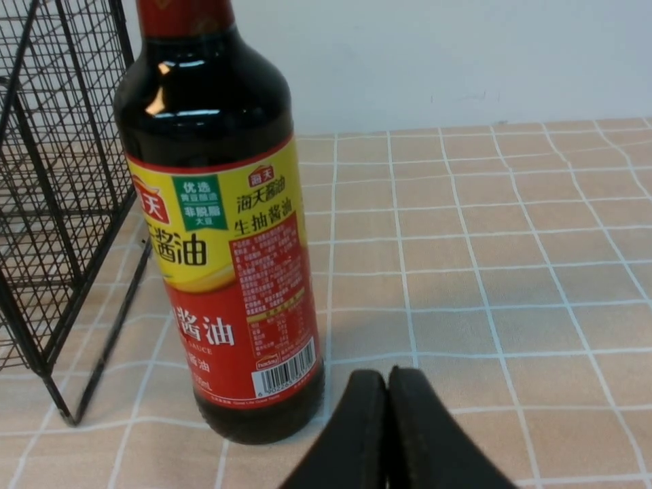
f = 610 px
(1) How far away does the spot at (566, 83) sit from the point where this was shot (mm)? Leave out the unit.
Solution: 564
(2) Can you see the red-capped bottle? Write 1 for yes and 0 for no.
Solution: 1
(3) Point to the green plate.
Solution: green plate not visible
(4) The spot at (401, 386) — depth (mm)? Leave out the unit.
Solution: 104
